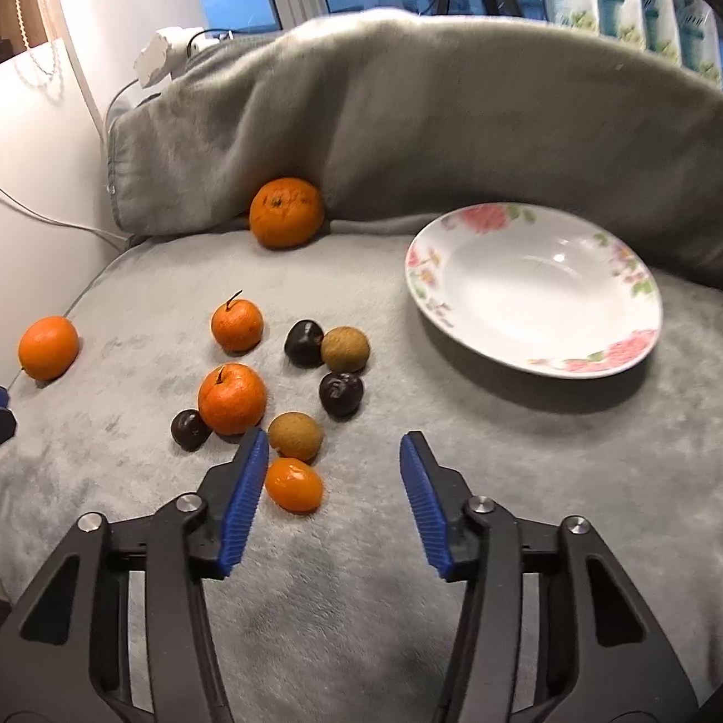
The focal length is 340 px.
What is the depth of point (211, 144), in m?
0.295
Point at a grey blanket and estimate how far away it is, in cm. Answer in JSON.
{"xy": [335, 621], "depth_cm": 11.0}
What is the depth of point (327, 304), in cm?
24.8
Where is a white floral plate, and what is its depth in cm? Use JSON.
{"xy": [533, 287], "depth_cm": 20.9}
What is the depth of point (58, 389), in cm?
25.9
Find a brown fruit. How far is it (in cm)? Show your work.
Location: (295, 435)
Endpoints: (268, 428), (321, 441)
Size in pixels = sqrt((321 - 268)^2 + (441 - 428)^2) = 55 px
Actual size: about 2.8 cm
Depth = focal length * actual size / size in pixels = 340 * 2.8 / 55 = 17.3 cm
